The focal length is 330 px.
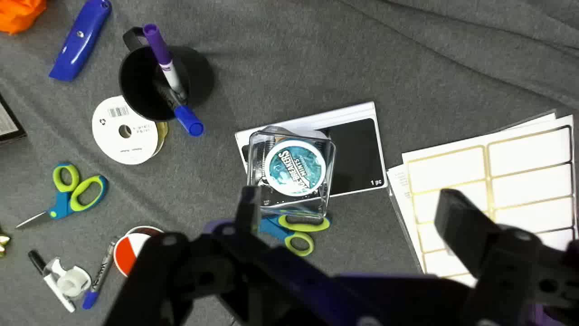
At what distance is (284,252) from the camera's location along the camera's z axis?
96 millimetres

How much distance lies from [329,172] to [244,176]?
14.6cm

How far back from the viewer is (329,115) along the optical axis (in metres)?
0.459

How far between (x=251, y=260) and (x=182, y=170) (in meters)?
0.451

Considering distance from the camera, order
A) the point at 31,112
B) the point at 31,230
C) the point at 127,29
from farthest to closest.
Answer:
1. the point at 31,230
2. the point at 31,112
3. the point at 127,29

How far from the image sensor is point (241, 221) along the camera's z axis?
12.4 centimetres

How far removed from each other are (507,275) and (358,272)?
1.589ft

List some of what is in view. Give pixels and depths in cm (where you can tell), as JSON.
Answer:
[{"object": "clear square open box", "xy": [295, 207]}, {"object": "round mint container", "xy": [294, 167], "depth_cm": 40.8}]

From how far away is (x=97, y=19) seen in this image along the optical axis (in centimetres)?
44.8

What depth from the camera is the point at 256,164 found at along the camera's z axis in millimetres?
431

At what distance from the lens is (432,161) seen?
47.0 centimetres

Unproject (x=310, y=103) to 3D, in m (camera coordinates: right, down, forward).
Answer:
(0.028, -0.085, 0.460)

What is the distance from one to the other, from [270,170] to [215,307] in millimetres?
333

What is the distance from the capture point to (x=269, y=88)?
18.10 inches

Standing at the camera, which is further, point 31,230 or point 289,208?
point 31,230

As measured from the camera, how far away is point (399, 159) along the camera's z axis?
18.68 inches

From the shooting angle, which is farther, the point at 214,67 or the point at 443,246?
the point at 443,246

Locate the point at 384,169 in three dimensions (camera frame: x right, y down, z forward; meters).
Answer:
(0.134, 0.007, 0.473)
